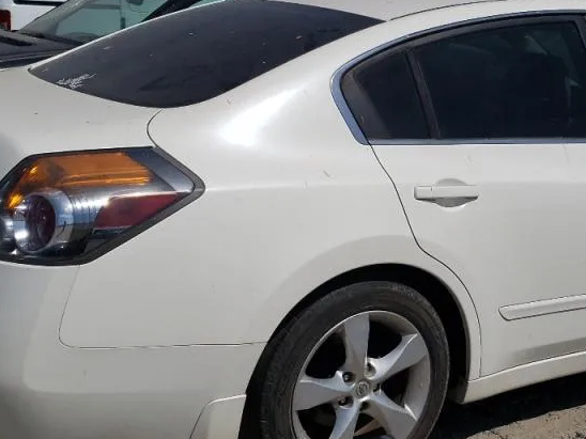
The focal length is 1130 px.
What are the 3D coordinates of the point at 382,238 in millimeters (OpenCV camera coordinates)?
(264, 57, 3317)

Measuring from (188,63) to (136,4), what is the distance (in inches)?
164

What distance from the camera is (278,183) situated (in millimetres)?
3197

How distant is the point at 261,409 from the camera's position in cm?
324

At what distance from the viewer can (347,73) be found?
3492 millimetres

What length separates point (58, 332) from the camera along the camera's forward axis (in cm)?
296

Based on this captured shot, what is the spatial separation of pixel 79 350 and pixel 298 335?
619 mm

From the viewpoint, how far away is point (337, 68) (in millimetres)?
3478

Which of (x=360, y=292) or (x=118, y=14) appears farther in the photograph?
(x=118, y=14)

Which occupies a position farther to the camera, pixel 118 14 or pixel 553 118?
pixel 118 14

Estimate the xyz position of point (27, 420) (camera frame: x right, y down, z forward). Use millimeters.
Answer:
(-688, 525, 3019)

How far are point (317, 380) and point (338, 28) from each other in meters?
1.17

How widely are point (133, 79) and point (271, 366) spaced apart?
1123mm

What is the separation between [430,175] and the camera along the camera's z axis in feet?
11.4

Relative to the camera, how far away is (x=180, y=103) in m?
3.41

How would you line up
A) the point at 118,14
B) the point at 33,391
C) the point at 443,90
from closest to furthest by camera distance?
the point at 33,391, the point at 443,90, the point at 118,14

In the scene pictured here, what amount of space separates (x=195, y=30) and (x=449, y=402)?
166 centimetres

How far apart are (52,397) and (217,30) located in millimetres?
1576

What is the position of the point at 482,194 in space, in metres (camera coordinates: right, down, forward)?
(0.60, -0.08, 3.53)

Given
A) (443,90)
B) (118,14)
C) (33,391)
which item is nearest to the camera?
(33,391)

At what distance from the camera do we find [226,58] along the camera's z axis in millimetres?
3698

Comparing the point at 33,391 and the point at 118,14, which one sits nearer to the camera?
the point at 33,391

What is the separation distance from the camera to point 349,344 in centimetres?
336
